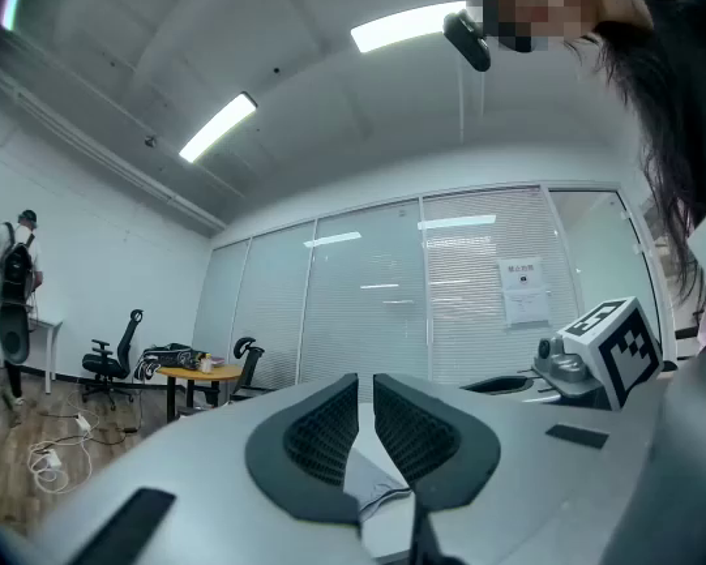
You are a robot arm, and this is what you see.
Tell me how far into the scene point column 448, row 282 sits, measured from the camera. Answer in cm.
131.8 cm
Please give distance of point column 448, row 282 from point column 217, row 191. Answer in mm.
3721 mm
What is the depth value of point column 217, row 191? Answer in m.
2.845 m
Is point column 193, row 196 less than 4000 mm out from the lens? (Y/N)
Y
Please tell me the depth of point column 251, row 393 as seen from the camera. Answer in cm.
88.0 cm
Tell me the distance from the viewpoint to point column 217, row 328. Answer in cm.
226.3 cm
